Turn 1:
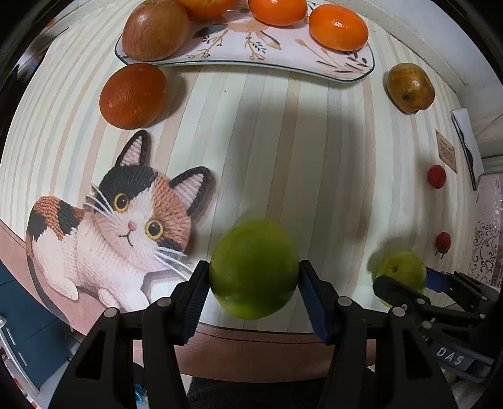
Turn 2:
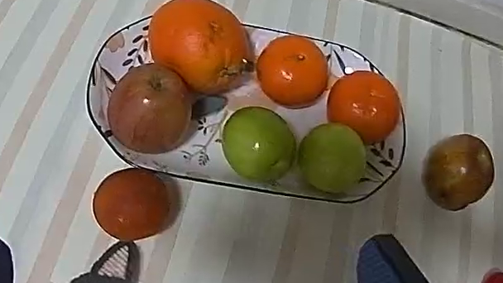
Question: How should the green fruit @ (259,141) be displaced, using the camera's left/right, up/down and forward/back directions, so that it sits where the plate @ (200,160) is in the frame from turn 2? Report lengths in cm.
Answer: left 4.2cm, down 1.8cm and forward 3.7cm

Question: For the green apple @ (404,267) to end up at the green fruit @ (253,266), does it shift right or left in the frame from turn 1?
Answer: left

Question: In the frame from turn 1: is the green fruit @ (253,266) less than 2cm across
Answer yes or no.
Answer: no

